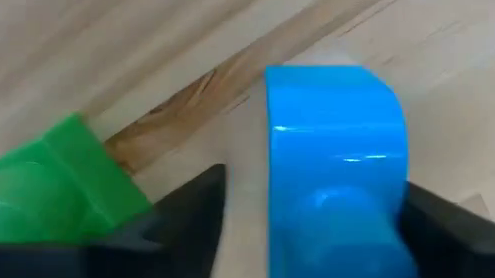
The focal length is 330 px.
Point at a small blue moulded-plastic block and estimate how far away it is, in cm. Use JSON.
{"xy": [340, 257], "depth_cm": 6.2}
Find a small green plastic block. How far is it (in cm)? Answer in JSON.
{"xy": [53, 194], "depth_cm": 8.6}
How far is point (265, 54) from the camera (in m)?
0.098
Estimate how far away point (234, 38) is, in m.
0.096
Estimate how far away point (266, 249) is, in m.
0.131
